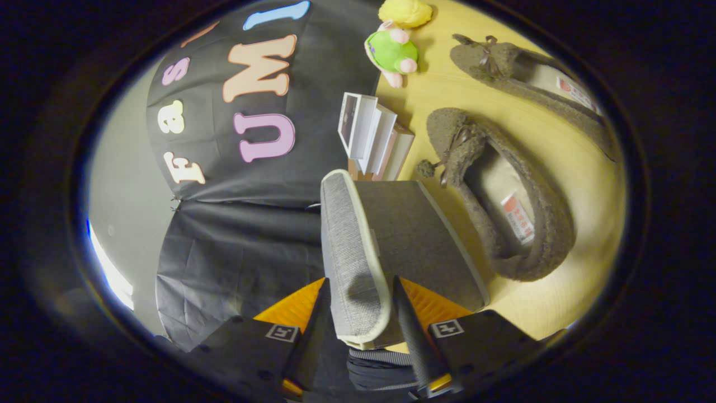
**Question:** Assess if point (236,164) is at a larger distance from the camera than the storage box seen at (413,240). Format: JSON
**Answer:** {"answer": true}

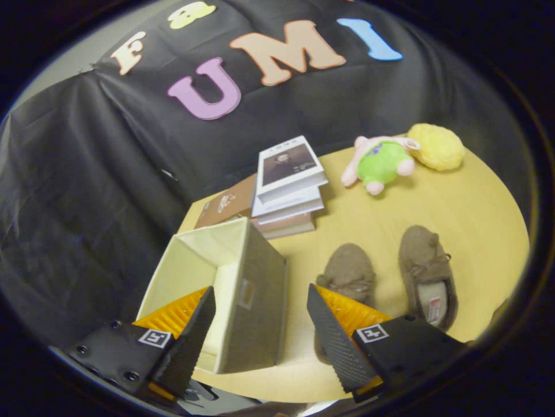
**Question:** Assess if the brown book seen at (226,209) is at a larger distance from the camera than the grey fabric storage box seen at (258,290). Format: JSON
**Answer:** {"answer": true}

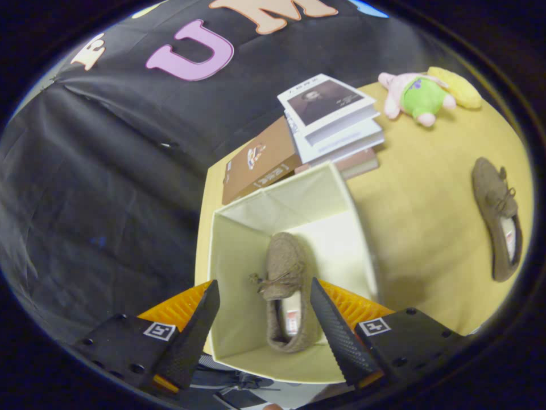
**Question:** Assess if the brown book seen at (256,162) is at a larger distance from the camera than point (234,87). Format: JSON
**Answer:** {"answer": false}

